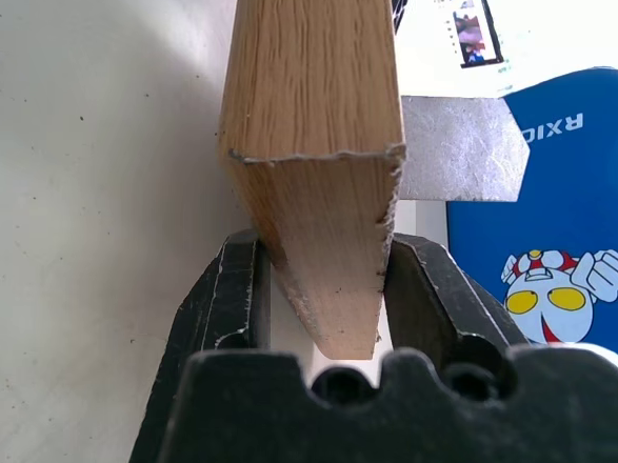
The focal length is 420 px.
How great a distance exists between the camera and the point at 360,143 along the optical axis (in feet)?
0.213

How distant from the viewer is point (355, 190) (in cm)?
7.1

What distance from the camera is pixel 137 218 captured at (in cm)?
12.7

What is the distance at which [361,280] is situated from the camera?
10.0 cm

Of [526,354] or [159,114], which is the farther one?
[159,114]

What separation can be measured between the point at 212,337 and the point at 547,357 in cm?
5.0

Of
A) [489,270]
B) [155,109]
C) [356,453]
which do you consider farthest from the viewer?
[489,270]

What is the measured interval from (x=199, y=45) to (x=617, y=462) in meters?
0.181

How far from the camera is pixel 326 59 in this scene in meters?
0.073

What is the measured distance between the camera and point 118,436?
0.349 ft

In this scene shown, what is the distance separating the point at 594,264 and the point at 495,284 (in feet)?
0.229

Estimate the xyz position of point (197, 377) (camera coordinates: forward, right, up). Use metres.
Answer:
(0.059, -0.016, -0.021)

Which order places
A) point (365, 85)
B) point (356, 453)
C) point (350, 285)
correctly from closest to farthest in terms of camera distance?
point (356, 453) → point (365, 85) → point (350, 285)

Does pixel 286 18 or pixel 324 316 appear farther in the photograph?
pixel 324 316

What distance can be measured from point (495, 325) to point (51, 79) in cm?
12.5

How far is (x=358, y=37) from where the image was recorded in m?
0.074

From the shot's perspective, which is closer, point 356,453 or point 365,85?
point 356,453

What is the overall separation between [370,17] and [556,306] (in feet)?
1.027

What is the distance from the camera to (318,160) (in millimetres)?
65

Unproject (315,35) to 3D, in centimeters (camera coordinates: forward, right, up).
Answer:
(7.5, 0.1, 3.6)

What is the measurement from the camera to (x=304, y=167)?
0.067 metres

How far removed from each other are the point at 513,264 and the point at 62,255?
336mm

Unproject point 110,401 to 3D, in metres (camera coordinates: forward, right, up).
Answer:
(0.106, -0.052, -0.044)
